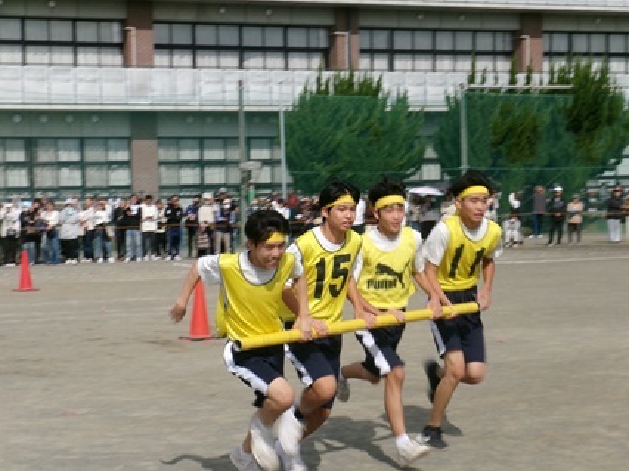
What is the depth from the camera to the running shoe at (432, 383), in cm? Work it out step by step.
Edge pixels: (427, 360), (433, 403)
Physical size across the view ≈ 26.5 cm
Apparent size = √((433 − 427)² + (403 − 360)²) = 43 px
Focal length ≈ 1600 px
Depth = focal length × physical size / apparent size = 1600 × 26.5 / 43 = 986.0 cm
